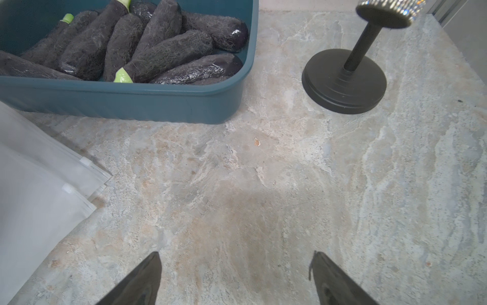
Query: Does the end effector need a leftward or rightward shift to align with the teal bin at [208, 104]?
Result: left
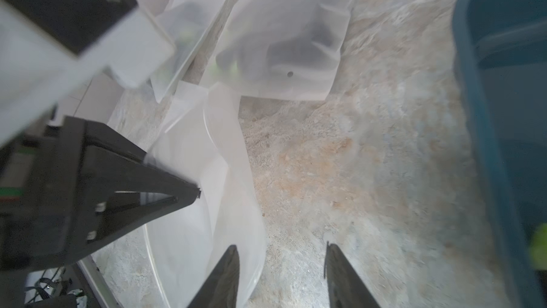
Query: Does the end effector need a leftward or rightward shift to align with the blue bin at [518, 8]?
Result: right
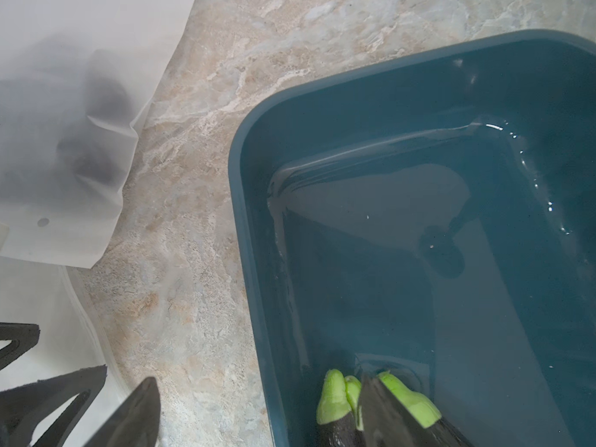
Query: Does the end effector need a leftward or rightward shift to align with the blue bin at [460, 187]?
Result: right
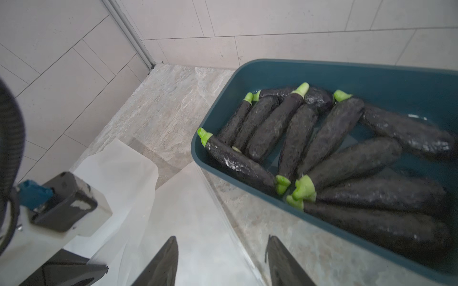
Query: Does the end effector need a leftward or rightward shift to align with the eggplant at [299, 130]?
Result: right
